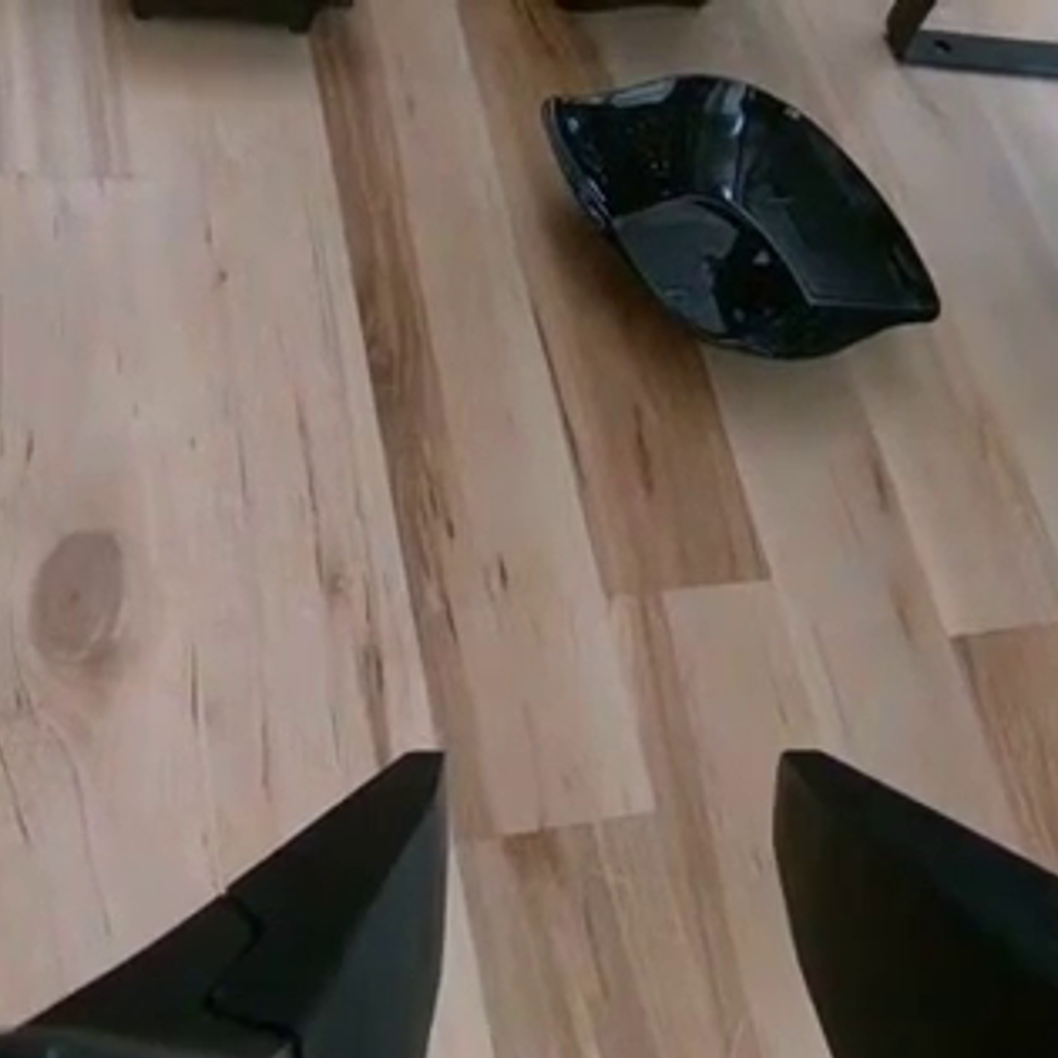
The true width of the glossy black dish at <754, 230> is three inches.
